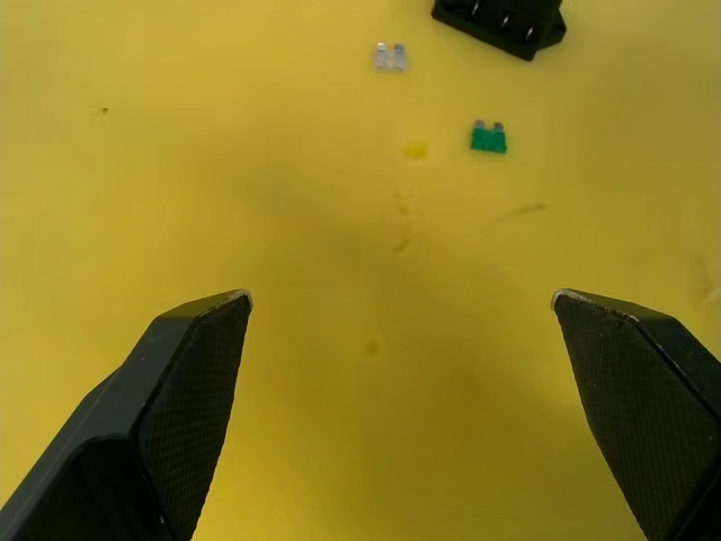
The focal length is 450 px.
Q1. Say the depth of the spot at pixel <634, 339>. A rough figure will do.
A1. Approximately 7 cm.

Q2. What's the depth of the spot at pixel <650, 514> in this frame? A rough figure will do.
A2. Roughly 7 cm from the viewpoint.

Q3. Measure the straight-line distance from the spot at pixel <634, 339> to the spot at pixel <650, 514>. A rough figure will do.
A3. About 3 cm.

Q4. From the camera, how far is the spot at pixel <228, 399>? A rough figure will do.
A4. About 9 cm.

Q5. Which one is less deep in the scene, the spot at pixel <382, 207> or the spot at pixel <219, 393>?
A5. The closer one is the spot at pixel <219, 393>.

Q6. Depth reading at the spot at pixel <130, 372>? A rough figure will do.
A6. I'd say 6 cm.

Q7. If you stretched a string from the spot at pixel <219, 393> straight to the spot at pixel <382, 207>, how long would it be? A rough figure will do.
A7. Best guess: 14 cm.

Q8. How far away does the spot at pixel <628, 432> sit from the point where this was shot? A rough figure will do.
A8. About 8 cm from the camera.

